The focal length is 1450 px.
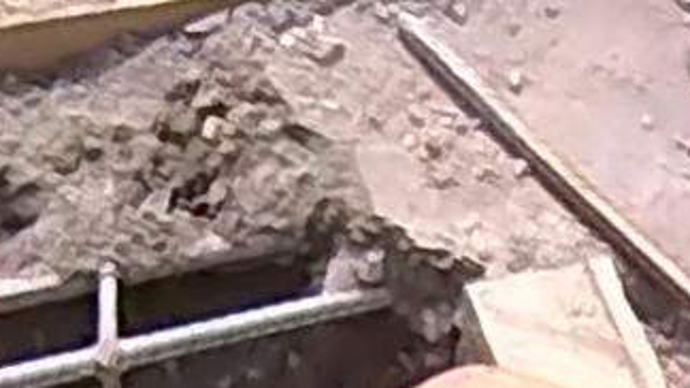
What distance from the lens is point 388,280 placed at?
0.687 meters

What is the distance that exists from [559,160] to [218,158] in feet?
0.555

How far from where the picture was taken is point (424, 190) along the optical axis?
69.1cm

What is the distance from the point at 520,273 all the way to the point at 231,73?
19.0 centimetres

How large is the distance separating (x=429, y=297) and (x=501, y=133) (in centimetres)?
9.0

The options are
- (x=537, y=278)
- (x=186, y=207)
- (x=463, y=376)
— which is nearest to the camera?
(x=463, y=376)

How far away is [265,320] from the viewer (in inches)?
27.18

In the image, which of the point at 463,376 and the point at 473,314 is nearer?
the point at 463,376

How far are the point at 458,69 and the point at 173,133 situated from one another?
0.480 ft

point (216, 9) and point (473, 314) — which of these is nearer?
point (473, 314)

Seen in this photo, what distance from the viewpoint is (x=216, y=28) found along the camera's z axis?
0.754 metres

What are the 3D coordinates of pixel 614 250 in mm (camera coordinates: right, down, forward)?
(125, 26, 663)

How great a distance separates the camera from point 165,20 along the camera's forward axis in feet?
2.480

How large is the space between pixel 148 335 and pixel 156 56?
5.99 inches

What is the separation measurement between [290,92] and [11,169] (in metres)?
0.141

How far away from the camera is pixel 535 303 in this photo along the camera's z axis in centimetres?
63.4

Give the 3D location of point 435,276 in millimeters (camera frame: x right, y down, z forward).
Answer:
(42, 38, 677)

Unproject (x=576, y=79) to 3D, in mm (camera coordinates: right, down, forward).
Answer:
(119, -59, 738)

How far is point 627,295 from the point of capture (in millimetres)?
656

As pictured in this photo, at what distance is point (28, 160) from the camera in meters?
0.727

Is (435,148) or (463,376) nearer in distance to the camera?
(463,376)

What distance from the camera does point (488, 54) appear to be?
74.9 cm

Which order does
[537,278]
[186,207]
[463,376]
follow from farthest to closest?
[186,207], [537,278], [463,376]
